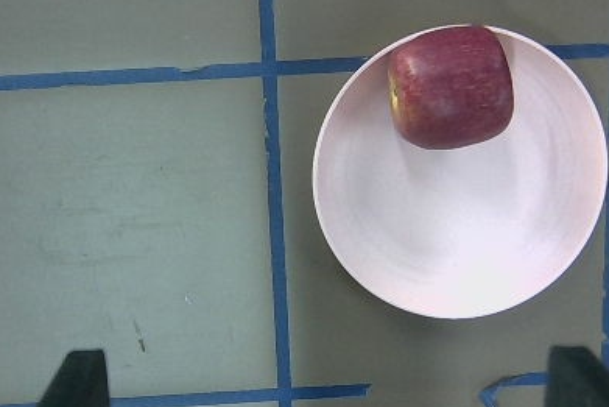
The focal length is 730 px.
Does moving the bowl at [455, 234] to the image centre require decreasing its x-coordinate?
A) yes
B) no

A

Would nudging the camera leftward bring the apple closer to the middle of the view?
A) no
B) yes

A

During a right-to-left gripper sweep in the camera's view, is the apple reached before or after the gripper's present spot?
A) after
B) before

B

